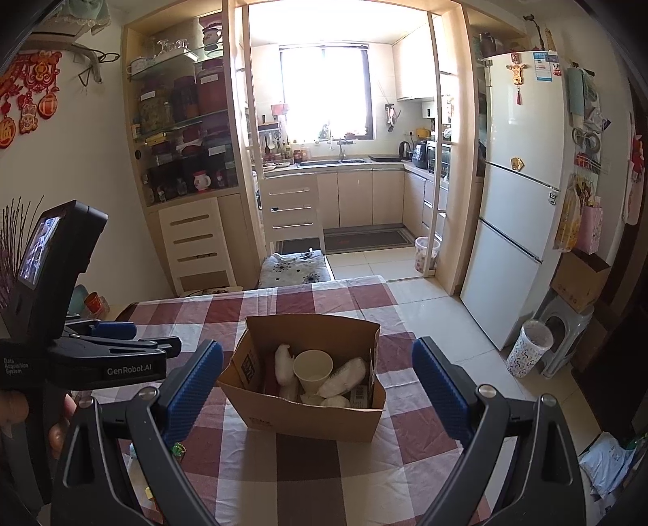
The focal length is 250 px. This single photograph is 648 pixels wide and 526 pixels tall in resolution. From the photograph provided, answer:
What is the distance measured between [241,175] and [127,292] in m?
0.87

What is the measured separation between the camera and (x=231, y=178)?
46.75 inches

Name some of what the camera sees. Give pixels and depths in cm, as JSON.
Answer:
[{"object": "open cardboard box", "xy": [308, 417], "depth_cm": 29.8}, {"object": "paper cup", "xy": [313, 370], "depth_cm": 42.6}]

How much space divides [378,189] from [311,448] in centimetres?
258.1

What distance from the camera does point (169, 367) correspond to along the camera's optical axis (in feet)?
1.63

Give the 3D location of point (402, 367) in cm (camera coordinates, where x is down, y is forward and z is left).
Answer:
(20.4, 47.6, -17.9)

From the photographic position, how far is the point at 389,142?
2.74 meters

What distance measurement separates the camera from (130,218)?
3.495 feet

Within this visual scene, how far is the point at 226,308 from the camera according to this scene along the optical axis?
0.68m

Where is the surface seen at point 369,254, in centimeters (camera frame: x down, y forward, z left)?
(-14.8, 233.1, -48.6)

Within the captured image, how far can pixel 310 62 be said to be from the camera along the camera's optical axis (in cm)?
222.6

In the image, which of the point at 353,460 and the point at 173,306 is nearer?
the point at 353,460

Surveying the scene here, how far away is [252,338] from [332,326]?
5.38 inches

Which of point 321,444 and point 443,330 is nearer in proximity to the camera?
point 321,444

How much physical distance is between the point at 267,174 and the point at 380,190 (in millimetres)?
1208

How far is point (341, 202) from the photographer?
8.513 ft

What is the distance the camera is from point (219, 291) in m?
1.25

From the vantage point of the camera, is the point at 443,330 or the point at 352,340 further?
the point at 443,330
